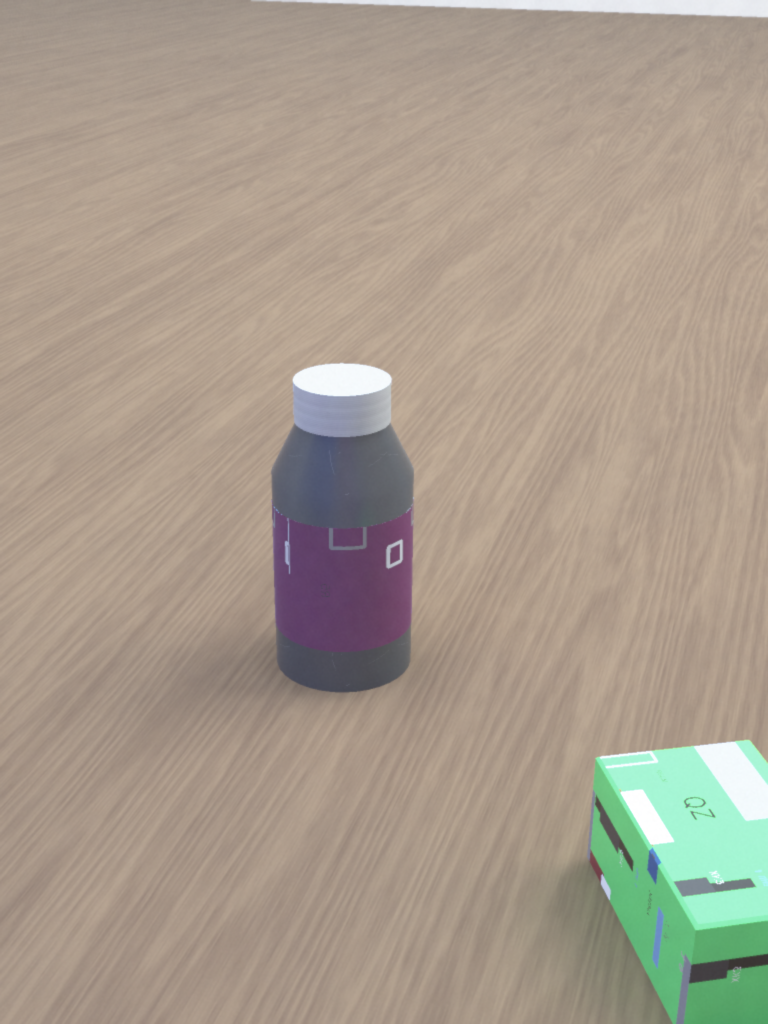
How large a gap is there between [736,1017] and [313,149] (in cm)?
113.9

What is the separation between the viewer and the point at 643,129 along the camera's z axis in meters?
1.46

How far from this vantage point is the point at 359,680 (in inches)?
17.23

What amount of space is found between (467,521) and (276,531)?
0.14 meters

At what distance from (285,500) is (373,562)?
0.03 metres

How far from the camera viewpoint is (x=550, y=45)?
2.22 meters

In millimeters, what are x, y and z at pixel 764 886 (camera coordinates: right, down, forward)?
(85, 83, 305)

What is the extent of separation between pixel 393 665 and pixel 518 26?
7.520 feet

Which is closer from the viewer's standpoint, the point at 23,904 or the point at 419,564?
the point at 23,904

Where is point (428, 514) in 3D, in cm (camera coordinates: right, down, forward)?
(1.8, 0.1, 56.3)

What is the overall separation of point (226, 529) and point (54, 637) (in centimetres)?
10.0

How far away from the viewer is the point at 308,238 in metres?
1.00

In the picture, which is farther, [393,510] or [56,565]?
[56,565]

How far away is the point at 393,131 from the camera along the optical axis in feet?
4.71

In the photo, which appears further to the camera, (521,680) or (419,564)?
(419,564)

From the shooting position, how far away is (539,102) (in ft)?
5.37

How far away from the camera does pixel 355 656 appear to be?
17.07 inches

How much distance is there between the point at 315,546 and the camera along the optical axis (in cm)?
41.8

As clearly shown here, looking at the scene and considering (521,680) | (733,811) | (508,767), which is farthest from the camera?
(521,680)

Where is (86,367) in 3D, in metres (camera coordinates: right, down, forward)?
(-0.159, -0.077, 0.731)

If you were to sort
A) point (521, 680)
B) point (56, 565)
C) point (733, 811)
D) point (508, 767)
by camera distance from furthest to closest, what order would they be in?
1. point (56, 565)
2. point (521, 680)
3. point (508, 767)
4. point (733, 811)

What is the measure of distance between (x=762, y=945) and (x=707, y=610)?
7.99 inches

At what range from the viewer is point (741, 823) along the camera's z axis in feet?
1.07
